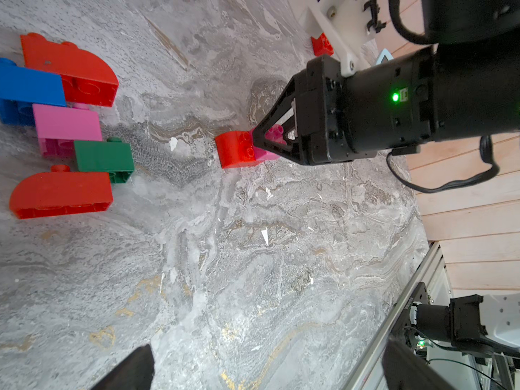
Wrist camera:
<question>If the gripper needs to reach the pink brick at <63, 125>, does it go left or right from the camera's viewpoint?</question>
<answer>left</answer>
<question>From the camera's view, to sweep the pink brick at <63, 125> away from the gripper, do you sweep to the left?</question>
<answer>yes</answer>
